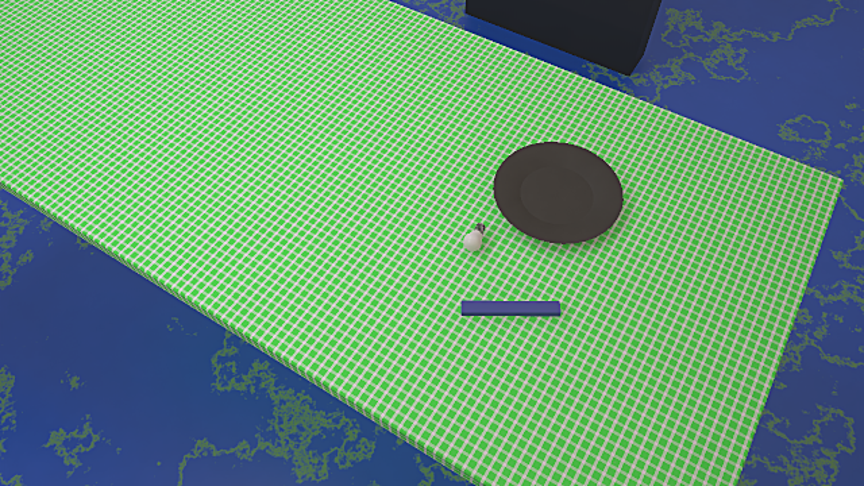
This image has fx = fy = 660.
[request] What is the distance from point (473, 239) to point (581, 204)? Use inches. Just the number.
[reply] 6.9
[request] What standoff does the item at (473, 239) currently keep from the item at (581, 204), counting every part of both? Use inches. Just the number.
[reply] 1.2
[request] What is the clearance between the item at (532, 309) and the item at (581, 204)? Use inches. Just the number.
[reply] 3.4
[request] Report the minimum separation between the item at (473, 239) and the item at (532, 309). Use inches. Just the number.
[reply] 3.0
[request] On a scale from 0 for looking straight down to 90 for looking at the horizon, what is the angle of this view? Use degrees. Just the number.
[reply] 34
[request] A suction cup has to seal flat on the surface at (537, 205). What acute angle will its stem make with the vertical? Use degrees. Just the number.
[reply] 0
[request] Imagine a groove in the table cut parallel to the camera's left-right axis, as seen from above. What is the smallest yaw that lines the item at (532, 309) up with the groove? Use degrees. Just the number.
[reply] 1
